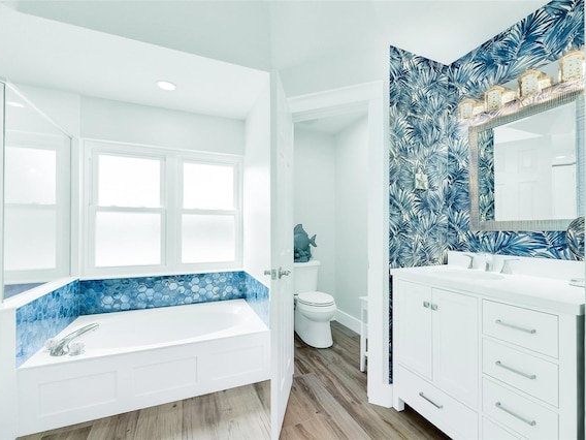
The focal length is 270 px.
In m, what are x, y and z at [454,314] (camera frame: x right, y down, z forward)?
(0.85, 0.49, 1.39)

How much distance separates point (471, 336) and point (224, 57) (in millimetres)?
2261

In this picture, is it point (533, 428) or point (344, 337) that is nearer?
point (533, 428)

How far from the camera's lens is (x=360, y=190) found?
122 inches

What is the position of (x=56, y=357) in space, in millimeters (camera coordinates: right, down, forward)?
(-1471, 856, 1725)

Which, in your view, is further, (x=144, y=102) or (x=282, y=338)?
(x=144, y=102)

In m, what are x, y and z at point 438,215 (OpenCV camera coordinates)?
(1.10, -0.04, 2.00)

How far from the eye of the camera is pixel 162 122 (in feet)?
8.73

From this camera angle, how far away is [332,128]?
3.45m

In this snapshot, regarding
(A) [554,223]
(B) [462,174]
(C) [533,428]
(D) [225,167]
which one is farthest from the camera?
(D) [225,167]

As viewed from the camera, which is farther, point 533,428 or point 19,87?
point 19,87

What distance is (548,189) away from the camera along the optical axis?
1498 millimetres

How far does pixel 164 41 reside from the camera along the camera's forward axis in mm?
1743

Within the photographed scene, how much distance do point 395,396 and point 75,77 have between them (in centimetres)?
325

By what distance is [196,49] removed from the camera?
1.82 metres

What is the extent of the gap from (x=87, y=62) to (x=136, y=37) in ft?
1.68

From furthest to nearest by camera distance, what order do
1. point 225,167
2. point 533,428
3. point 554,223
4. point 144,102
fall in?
point 225,167, point 144,102, point 554,223, point 533,428

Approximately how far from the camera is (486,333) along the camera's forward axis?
4.06 feet

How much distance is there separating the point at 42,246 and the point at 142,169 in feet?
3.30

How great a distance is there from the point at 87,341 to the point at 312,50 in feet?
9.07

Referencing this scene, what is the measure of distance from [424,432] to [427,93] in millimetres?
2225

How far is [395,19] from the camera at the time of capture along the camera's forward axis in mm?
1699

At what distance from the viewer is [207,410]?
5.94 ft
